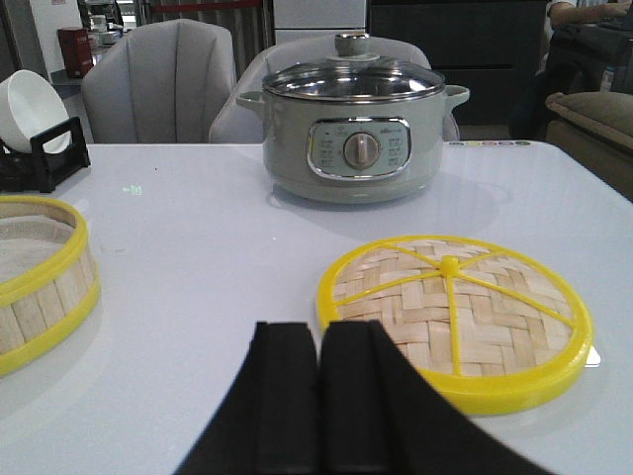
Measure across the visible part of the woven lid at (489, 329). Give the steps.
Physical size: about 21.3 cm
Endpoints: (358, 249), (573, 381)
Size in pixels = sqrt((573 - 358)^2 + (381 - 249)^2) = 252 px
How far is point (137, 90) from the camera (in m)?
1.504
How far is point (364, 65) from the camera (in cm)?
61.2
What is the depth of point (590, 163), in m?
1.385
